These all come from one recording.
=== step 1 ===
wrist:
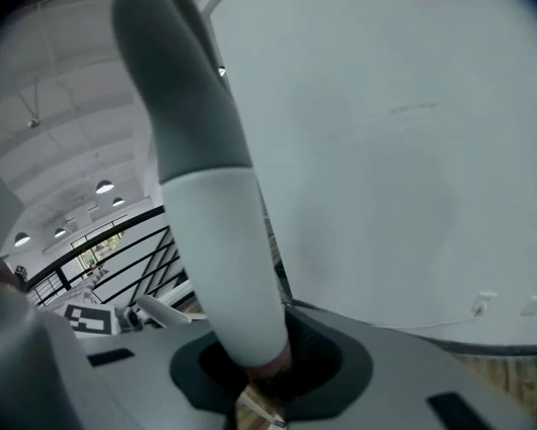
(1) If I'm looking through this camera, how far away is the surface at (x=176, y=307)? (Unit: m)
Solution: about 1.349 m
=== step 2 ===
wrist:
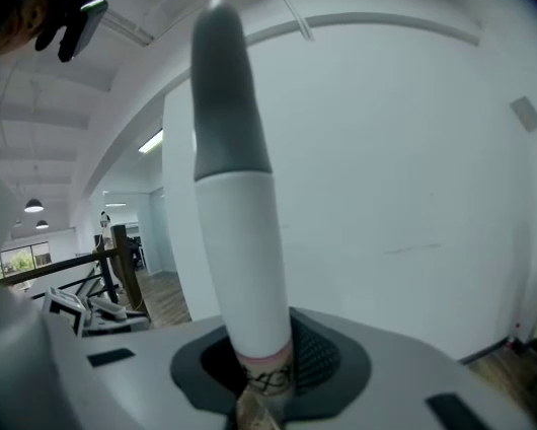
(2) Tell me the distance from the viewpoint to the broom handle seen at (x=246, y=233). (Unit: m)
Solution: about 0.058 m
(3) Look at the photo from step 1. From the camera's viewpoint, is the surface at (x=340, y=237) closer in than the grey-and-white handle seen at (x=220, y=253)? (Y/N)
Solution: N
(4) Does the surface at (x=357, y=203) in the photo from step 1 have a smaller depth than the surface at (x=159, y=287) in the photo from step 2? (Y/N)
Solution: Y
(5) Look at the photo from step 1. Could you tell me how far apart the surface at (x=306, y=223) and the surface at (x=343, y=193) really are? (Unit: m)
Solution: about 0.235 m
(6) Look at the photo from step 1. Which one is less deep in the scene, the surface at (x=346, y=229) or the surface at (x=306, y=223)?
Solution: the surface at (x=346, y=229)
